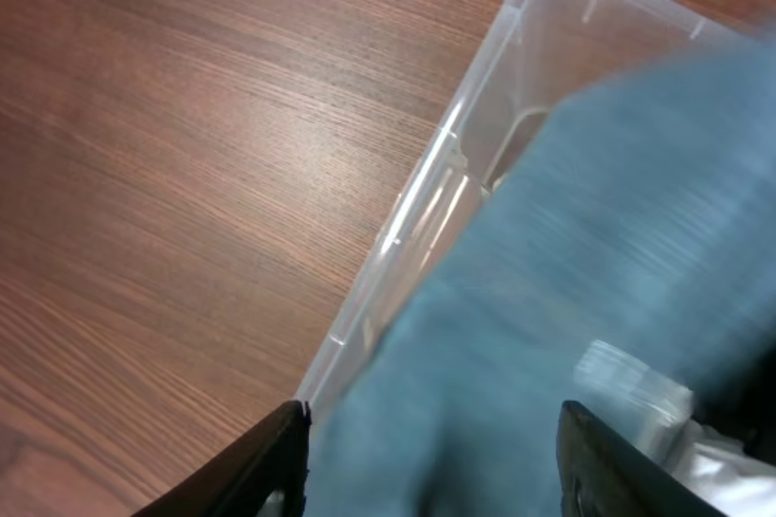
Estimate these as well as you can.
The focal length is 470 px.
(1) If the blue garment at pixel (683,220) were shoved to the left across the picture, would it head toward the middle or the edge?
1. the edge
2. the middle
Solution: 2. the middle
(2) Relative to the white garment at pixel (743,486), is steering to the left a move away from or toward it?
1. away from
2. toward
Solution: 1. away from
